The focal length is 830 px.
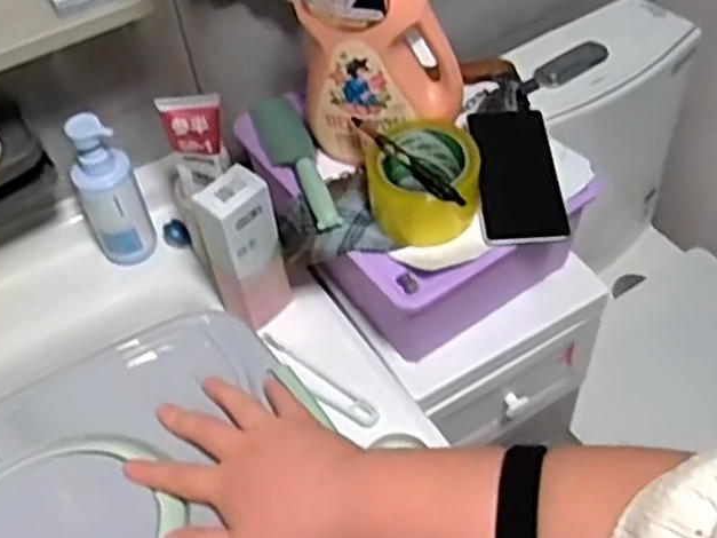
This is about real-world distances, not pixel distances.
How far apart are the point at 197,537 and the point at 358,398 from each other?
1.065 feet

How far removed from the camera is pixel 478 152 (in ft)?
2.407

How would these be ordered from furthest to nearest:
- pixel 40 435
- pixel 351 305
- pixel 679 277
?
pixel 679 277 > pixel 351 305 > pixel 40 435

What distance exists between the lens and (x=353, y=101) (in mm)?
760

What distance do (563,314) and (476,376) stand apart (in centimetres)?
11.3

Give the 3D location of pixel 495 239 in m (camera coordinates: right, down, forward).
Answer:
(0.123, -0.026, 0.747)

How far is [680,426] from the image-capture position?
1.377 metres

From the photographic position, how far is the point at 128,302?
900 mm

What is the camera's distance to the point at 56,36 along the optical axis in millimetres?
683

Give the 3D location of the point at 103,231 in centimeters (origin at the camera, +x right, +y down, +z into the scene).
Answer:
(-26.4, -3.8, 85.5)

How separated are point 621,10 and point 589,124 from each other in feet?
0.504

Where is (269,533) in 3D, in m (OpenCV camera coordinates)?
(-0.049, 0.144, 0.452)

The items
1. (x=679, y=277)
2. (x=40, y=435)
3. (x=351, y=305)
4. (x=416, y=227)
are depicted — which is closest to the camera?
(x=40, y=435)

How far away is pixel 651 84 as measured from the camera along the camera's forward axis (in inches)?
45.15

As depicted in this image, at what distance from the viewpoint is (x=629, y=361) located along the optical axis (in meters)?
1.394

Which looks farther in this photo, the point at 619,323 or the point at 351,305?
the point at 619,323

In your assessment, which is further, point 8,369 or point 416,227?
point 8,369

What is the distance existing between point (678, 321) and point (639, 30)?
48.5 cm

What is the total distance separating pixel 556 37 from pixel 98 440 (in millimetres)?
840

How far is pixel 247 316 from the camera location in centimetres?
82.1

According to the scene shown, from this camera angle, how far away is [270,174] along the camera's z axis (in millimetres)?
828

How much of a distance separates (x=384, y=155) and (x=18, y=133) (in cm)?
33.7

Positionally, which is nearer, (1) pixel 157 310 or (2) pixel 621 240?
(1) pixel 157 310
